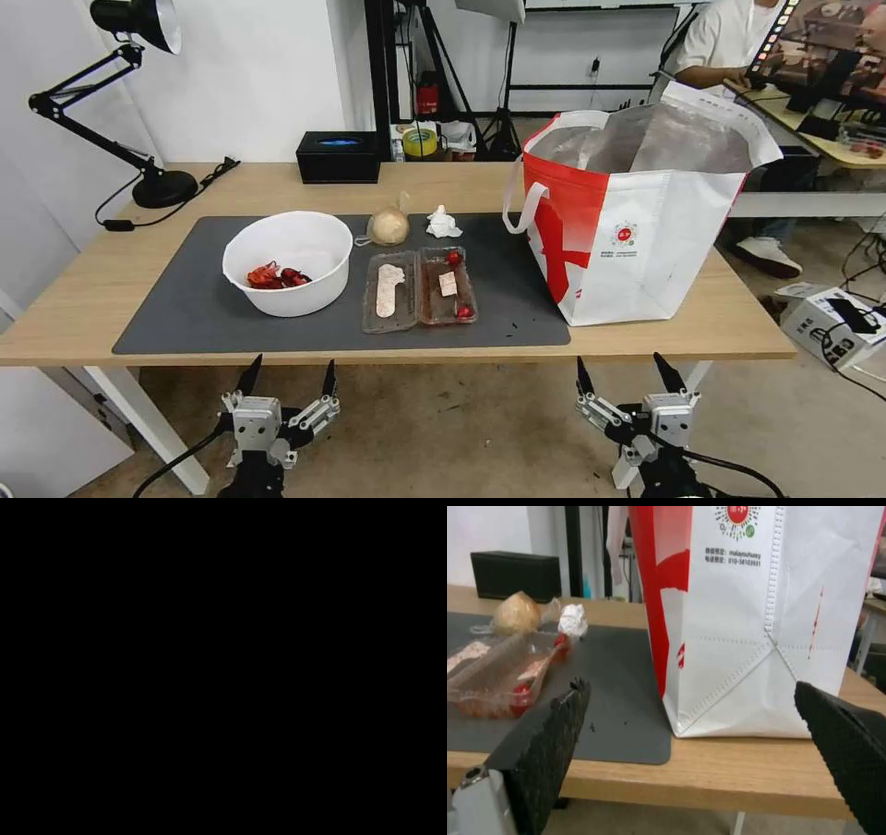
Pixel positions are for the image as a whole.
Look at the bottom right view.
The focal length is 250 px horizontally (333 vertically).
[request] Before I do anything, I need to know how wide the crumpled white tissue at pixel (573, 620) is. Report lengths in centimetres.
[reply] 6.1 cm
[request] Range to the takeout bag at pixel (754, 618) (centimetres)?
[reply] 26.9 cm
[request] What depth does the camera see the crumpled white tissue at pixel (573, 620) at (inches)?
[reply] 21.0 in
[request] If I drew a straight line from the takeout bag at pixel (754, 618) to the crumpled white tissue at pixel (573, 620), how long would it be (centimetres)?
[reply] 40.6 cm
